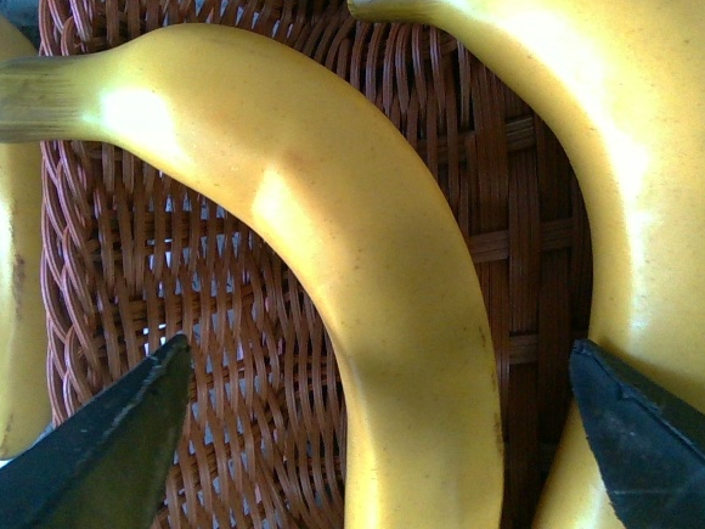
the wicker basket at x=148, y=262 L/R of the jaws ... left
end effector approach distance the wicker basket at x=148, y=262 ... 3.8 centimeters
